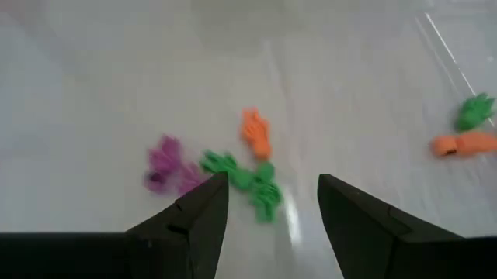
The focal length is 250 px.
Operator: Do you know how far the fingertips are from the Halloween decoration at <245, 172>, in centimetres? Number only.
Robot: 5.1
